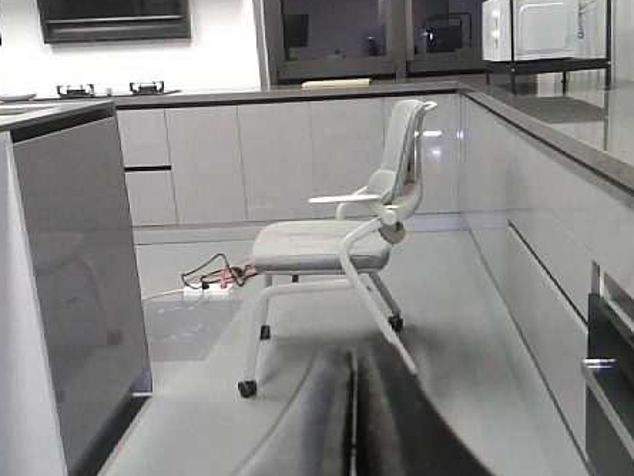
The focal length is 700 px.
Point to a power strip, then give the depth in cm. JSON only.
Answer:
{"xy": [205, 288], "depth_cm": 319.4}

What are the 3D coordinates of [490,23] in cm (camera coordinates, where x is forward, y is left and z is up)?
(279.0, -69.7, 86.2)

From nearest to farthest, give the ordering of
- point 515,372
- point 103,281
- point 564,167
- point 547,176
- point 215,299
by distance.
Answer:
point 564,167
point 547,176
point 103,281
point 515,372
point 215,299

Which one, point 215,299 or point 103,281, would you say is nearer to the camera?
point 103,281

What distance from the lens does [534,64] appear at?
2594 mm

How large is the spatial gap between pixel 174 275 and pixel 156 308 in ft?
1.435

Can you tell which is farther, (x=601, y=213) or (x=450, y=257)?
(x=450, y=257)

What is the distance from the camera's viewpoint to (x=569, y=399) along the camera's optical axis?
174.9 cm

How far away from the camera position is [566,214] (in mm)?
1563

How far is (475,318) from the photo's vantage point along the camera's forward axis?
2666 mm

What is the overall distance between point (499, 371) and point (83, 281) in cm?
128.4

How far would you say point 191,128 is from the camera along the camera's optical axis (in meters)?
3.857

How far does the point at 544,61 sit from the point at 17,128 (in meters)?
1.880

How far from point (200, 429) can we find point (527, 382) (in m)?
0.987

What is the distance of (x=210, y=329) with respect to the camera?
2.754m

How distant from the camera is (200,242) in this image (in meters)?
3.949

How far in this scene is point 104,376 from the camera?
1.928 metres

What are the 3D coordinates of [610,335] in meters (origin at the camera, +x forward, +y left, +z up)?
(1.332, -0.561, -0.187)
